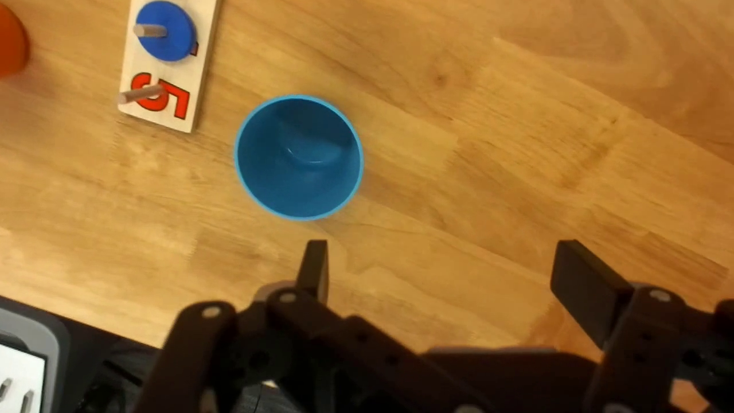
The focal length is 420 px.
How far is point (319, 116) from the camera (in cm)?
32.4
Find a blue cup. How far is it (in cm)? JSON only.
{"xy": [298, 161], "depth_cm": 33.9}
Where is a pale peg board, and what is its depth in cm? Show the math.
Location: (166, 67)
Edges: (124, 51), (206, 67)
Apparent size = √((206 - 124)² + (67 - 51)²) = 84 px
Actual size ≈ 5.7 cm
Depth = focal length × actual size / apparent size = 420 × 5.7 / 84 = 28.5 cm
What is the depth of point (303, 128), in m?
0.330
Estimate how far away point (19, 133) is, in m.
0.332
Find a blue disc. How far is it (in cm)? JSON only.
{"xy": [175, 39], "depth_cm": 28.9}
